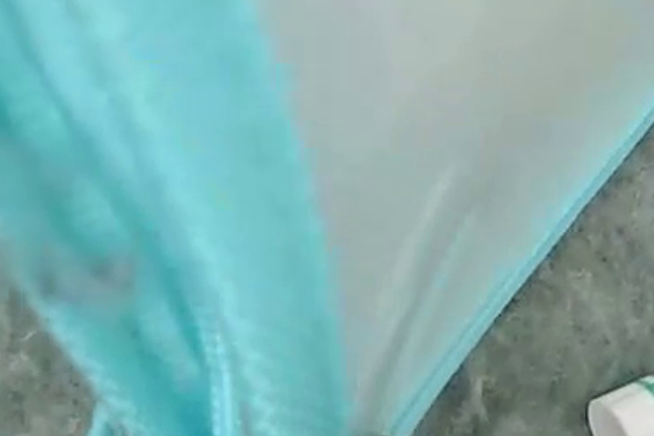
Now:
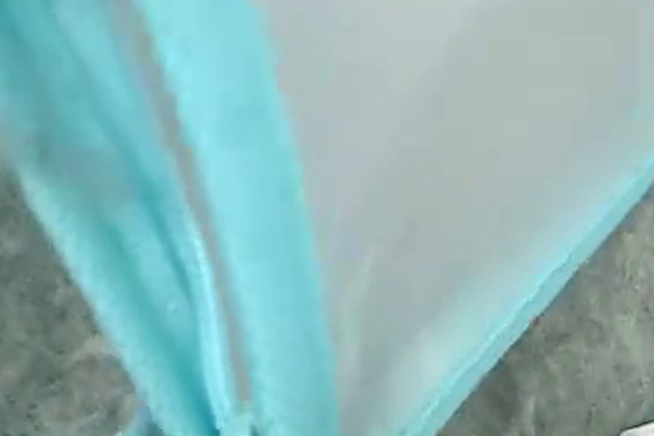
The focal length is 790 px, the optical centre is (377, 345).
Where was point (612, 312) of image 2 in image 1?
[564, 268]
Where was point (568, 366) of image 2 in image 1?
[520, 335]
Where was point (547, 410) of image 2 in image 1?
[500, 387]
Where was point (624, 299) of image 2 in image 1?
[576, 253]
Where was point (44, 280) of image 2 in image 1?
out of view
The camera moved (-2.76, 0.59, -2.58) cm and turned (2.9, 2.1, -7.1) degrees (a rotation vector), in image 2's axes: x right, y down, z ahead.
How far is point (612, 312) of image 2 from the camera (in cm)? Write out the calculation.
In image 1: (564, 268)
Lens distortion: small
Without the rotation = (564, 268) rotated by (-2.9, -2.1, 7.1) degrees = (539, 330)
Shift in x = 539 − 612 = -73 px
Pixels from centre = 539 − 377 = 162 px
Depth = (focal length × move right − pixels from centre × move ahead) ÷ shift = (790 × (-2.76) − 162 × (-2.58)) ÷ (-73) = (-2180.4 − (-417.96)) ÷ (-73) = -1762.44 ÷ (-73) = 24.1 cm
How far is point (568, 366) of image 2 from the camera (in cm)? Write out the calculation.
In image 1: (520, 335)
Lens distortion: small
Without the rotation = (520, 335) rotated by (-2.9, -2.1, 7.1) degrees = (488, 391)
Shift in x = 488 − 568 = -80 px
Pixels from centre = 488 − 377 = 111 px
Depth = (focal length × move right − pixels from centre × move ahead) ÷ shift = (790 × (-2.76) − 111 × (-2.58)) ÷ (-80) = (-2180.4 − (-286.38)) ÷ (-80) = -1894.02 ÷ (-80) = 23.7 cm
